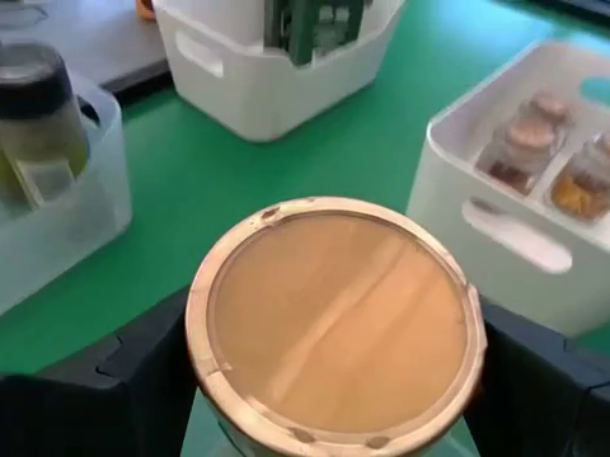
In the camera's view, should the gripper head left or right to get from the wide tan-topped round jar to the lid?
Left.
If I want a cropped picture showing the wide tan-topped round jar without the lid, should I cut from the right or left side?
Left.
